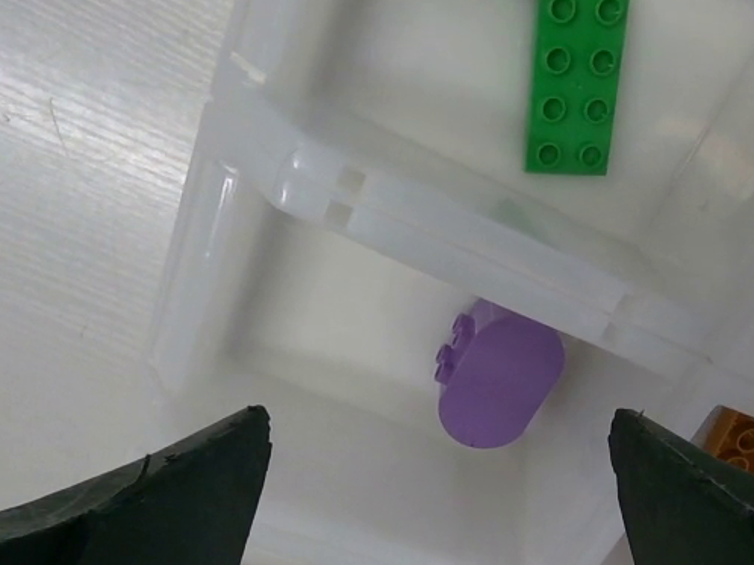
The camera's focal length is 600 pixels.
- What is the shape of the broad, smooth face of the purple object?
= It is an elongated oval with rounded ends.
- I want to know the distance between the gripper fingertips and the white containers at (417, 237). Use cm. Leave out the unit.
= 5.4
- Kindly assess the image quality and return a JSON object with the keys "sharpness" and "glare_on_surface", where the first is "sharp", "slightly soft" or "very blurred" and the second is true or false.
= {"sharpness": "slightly soft", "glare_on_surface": true}
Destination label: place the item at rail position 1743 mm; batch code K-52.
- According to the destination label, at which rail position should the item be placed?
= 1743 mm
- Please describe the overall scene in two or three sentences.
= Two translucent white plastic containers stand side by side on a pale surface with a wood-grain pattern. One holds a green toy brick with studs, and the other holds a purple toy brick with rounded ends. Two dark gripper fingers enter from the lower part of the view, and part of an orange-brown brick is visible at the right edge.
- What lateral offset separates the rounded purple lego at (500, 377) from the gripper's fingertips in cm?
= 2.2 right
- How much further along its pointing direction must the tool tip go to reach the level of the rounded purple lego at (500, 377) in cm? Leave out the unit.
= 6.2
